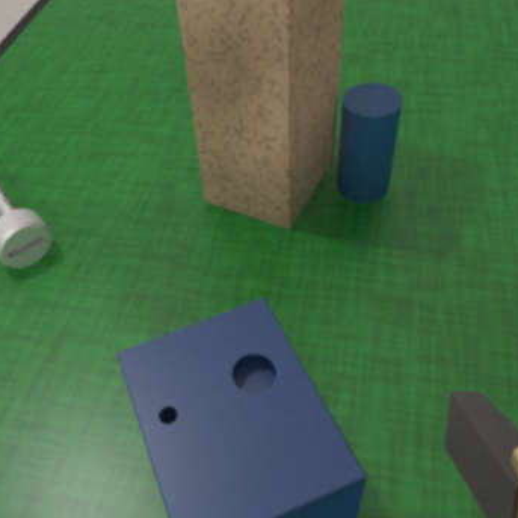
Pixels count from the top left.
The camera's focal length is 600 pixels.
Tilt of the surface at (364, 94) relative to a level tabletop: 0°
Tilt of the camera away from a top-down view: 41°
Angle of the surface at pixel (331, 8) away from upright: 0°
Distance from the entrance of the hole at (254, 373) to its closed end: 0.007 meters
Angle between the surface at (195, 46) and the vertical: 0°
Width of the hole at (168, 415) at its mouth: 0.006 meters
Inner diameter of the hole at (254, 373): 0.015 meters
